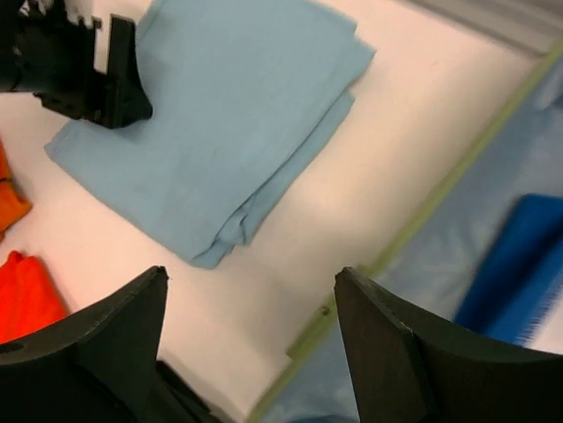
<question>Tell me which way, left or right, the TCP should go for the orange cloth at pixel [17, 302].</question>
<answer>left</answer>
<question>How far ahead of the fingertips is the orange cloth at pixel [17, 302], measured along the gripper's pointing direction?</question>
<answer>0.131 meters</answer>
